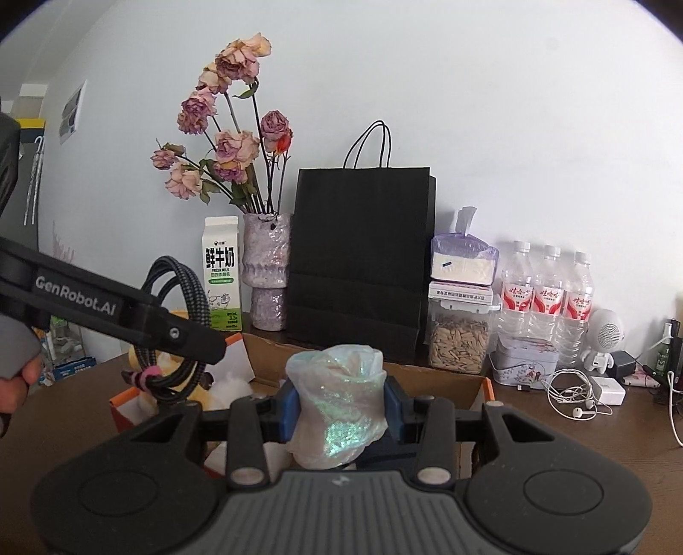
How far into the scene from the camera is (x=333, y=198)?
545 millimetres

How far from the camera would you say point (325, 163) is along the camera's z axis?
24.97 inches

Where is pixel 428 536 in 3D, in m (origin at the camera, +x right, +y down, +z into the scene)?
(0.014, 0.036, 0.039)

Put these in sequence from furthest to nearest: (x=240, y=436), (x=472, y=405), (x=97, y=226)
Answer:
(x=97, y=226) → (x=472, y=405) → (x=240, y=436)

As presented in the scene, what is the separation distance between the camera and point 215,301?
611mm

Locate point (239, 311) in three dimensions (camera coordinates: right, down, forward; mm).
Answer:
(-212, 7, 632)

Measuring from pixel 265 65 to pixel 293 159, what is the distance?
298mm

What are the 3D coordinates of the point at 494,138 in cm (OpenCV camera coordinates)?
(28.9, -32.1, 49.2)

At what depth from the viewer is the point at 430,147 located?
0.546m

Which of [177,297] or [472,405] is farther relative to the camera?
[177,297]

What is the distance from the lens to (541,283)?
1.609 ft

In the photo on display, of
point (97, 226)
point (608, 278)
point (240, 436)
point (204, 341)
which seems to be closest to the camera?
point (240, 436)

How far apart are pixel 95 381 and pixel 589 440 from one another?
71.7 centimetres

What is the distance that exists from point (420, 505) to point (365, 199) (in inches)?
20.61

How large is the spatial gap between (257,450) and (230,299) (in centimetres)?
59.3

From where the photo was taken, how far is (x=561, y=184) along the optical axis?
46.1cm

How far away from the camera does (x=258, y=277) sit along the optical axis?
2.027 feet

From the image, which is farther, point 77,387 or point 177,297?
point 177,297

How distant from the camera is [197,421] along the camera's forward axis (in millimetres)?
79

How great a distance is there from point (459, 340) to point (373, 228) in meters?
0.235

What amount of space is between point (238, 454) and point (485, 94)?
0.679 m

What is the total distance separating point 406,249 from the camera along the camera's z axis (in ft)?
1.638
